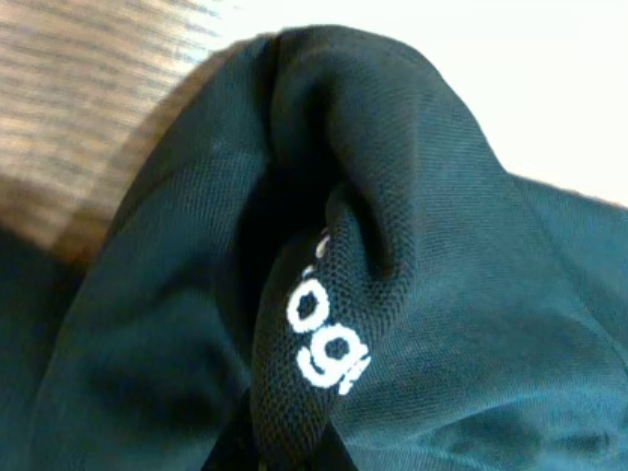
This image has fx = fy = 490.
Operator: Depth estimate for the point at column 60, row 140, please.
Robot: 12.5 centimetres.
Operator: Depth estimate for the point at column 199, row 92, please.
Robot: 12.7 centimetres.
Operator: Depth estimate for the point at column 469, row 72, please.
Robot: 14.6 centimetres.
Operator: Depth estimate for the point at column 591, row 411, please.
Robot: 17.8 centimetres.
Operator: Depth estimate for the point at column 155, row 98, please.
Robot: 12.8 centimetres.
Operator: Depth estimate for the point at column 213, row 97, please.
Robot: 12.5 centimetres.
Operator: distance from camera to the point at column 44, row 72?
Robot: 12.0 centimetres.
